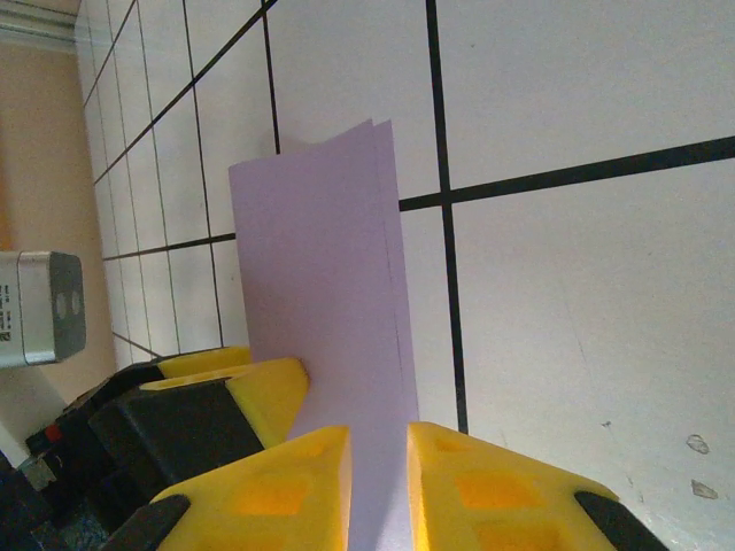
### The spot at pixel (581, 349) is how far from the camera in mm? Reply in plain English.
The depth is 110 millimetres.

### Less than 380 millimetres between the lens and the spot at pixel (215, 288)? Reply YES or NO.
YES

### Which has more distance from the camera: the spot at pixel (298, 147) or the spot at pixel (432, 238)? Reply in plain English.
The spot at pixel (298, 147) is the more distant one.

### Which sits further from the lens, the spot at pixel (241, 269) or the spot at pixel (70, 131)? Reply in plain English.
The spot at pixel (70, 131) is farther.

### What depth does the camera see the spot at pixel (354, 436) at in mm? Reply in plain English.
190 millimetres.

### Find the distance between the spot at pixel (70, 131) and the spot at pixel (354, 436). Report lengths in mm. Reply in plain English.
670 millimetres

